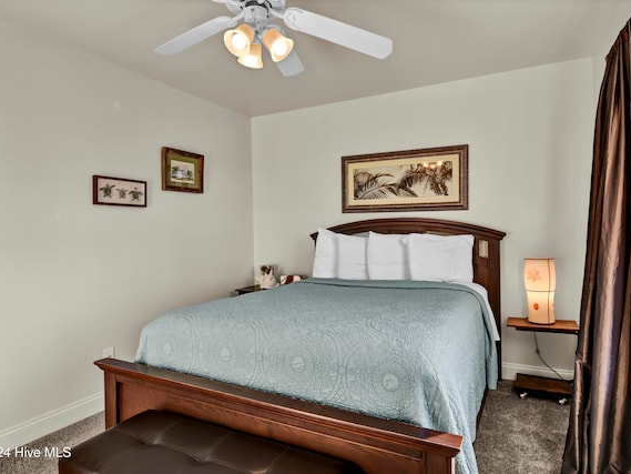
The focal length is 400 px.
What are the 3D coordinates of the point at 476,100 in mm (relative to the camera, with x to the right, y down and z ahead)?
(1375, -1165, 3370)

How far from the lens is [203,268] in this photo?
3855 mm

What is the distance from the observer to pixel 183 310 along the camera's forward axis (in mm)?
2194

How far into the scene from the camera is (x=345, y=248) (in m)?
3.49

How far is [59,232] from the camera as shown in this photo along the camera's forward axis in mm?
2698

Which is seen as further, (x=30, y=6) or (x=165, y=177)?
(x=165, y=177)

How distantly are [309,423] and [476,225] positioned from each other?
7.85 ft

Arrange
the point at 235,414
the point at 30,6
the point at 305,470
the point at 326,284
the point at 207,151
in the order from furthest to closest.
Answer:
the point at 207,151 → the point at 326,284 → the point at 30,6 → the point at 235,414 → the point at 305,470

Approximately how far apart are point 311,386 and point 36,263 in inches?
80.7

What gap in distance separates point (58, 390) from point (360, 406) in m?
2.24

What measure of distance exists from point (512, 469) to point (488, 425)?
0.46m

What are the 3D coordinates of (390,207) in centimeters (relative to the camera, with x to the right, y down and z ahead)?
(71, -28, 372)

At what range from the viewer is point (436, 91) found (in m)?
3.52

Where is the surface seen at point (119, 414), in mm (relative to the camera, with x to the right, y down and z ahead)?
(-1030, 932, 2117)

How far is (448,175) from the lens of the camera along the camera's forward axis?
3.48 metres

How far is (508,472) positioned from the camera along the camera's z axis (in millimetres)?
1958

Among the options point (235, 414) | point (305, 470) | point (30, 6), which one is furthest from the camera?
point (30, 6)

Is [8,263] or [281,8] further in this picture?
[8,263]

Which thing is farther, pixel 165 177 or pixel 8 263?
pixel 165 177

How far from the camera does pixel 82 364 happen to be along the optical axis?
2821 millimetres

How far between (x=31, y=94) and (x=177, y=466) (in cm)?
246

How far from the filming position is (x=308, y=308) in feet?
7.27

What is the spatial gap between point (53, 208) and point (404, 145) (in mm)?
2819
